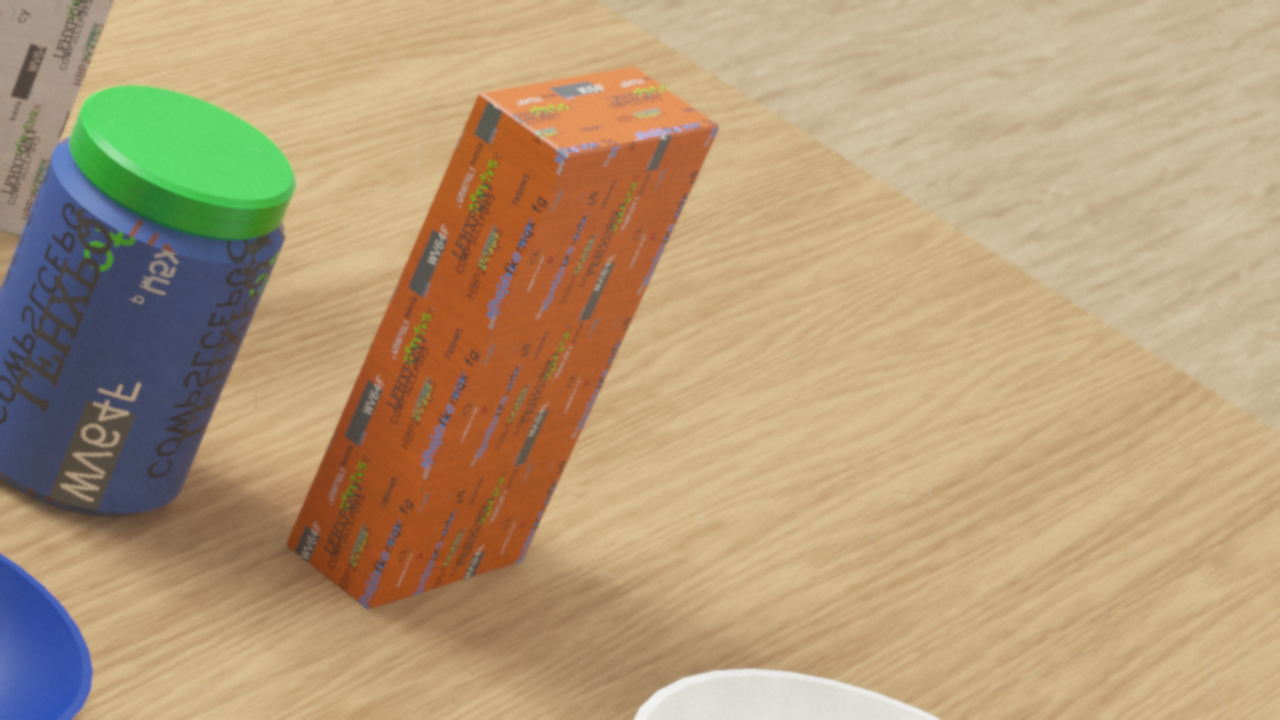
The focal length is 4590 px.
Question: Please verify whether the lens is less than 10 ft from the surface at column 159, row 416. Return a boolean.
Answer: True

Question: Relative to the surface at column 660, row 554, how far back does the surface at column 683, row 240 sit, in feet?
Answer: 0.8

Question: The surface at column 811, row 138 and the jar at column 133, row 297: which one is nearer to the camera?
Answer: jar at column 133, row 297

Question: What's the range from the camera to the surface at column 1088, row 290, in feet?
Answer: 14.8

